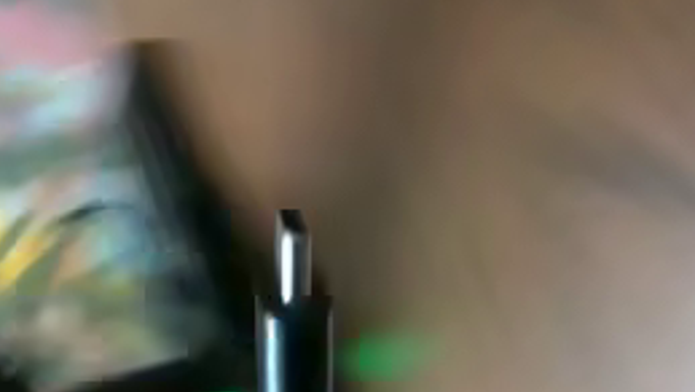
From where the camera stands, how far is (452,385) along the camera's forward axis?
268 mm

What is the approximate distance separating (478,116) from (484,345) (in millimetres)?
64

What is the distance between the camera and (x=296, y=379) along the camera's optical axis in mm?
84

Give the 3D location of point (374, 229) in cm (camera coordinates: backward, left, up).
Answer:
(-29.4, -0.8, -1.1)

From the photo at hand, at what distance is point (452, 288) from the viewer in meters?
0.261

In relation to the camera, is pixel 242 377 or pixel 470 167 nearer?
pixel 470 167

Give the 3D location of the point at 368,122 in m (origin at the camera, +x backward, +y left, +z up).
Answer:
(-0.285, -0.006, 0.024)

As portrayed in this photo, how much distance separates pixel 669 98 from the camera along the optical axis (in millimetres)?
183

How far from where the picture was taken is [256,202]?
0.375 metres

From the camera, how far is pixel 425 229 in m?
0.267

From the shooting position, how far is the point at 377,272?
0.973ft

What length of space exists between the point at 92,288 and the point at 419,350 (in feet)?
3.760

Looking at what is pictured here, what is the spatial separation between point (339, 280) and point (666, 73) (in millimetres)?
163

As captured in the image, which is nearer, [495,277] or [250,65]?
[495,277]

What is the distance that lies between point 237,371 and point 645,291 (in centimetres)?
19.6

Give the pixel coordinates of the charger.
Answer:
[280,369]

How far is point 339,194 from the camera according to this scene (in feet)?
1.022

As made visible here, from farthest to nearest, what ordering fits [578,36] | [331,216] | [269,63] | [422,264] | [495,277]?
1. [269,63]
2. [331,216]
3. [422,264]
4. [495,277]
5. [578,36]
